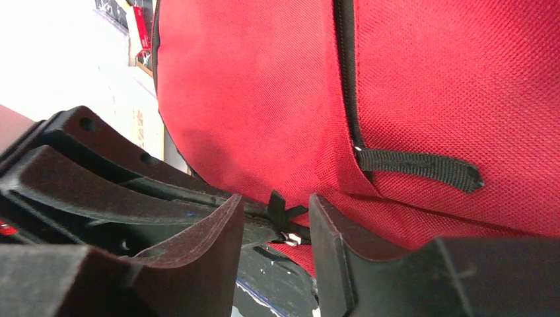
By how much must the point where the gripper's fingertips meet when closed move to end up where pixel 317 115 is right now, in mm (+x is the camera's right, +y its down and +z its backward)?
(22, -44, -8)

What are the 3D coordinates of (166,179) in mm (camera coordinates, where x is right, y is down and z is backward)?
(-62, 10, -153)

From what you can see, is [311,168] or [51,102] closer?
[311,168]

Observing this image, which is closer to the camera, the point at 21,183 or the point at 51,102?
the point at 21,183

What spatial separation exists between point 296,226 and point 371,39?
0.107 meters

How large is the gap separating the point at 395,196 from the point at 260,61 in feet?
0.381

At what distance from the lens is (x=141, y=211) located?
0.137 metres

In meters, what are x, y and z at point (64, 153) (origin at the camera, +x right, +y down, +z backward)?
(-0.104, -0.004, -0.136)

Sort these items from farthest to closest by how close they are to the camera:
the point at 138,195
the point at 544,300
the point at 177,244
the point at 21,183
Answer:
the point at 138,195 > the point at 21,183 > the point at 177,244 > the point at 544,300

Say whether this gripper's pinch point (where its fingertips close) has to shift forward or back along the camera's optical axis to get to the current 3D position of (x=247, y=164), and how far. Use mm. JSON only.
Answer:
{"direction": "forward", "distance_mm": 55}

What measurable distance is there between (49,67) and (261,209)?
723 millimetres

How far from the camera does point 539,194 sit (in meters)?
0.089

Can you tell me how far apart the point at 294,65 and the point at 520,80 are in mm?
106

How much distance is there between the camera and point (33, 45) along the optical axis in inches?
23.80

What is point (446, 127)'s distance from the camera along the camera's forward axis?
104 mm

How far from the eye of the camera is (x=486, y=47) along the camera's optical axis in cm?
9.2

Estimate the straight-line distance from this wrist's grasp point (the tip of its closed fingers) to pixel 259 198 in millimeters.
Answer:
52

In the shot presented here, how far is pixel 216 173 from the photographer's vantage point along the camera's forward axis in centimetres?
22.3

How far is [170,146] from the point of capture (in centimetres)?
39.8

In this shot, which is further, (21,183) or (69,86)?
(69,86)

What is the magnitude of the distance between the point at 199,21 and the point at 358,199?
17.3cm

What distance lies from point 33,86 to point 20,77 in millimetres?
25

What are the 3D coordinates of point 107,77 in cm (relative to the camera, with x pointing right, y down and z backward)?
(-37.5, -18.1, -61.4)

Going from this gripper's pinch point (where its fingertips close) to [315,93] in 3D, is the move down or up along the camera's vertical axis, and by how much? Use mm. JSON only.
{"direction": "up", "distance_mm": 56}

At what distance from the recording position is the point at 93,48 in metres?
0.673

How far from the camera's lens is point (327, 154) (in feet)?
0.493

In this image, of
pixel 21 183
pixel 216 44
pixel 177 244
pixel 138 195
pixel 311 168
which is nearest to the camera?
pixel 177 244
